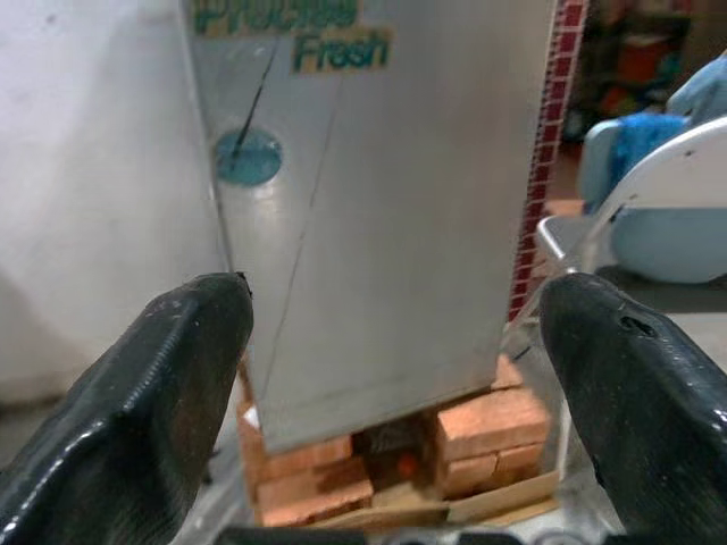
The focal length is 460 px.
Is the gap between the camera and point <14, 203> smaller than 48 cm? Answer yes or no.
no
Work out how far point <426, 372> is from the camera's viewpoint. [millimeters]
820 mm
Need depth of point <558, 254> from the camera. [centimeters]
91.1 cm
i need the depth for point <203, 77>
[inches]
18.9 in
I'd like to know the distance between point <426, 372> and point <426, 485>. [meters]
0.284 m
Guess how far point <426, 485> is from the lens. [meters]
0.938 m
